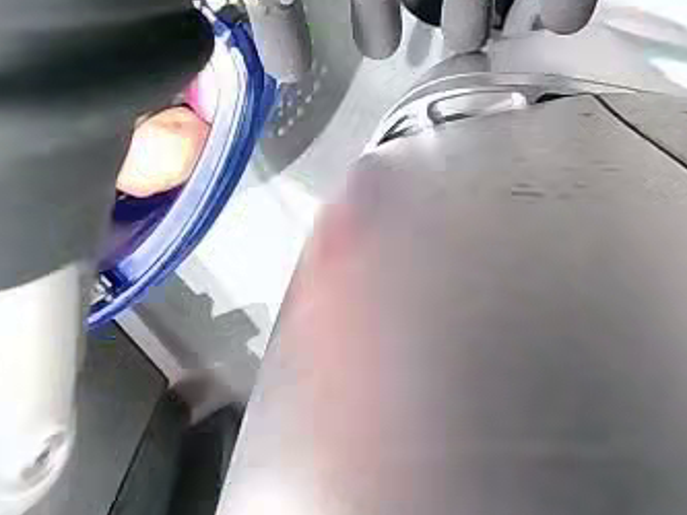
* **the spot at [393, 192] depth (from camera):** 109 millimeters
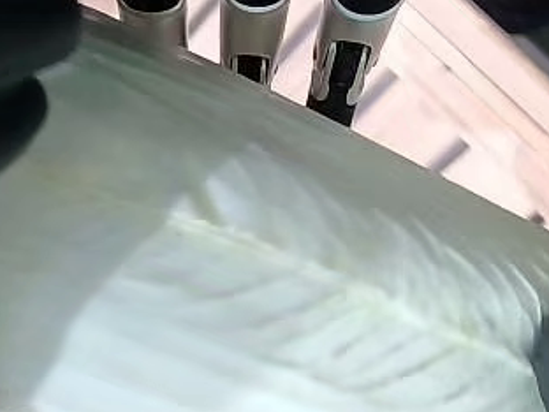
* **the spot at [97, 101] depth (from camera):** 96 millimeters
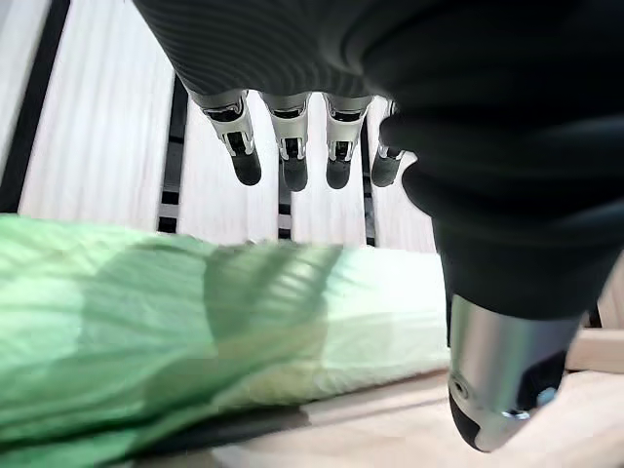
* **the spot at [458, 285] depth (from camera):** 71 millimeters
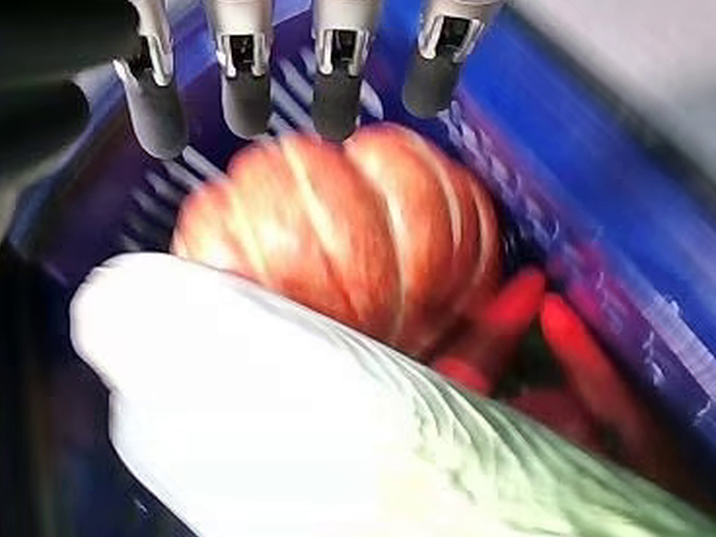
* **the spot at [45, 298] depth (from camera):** 359 millimeters
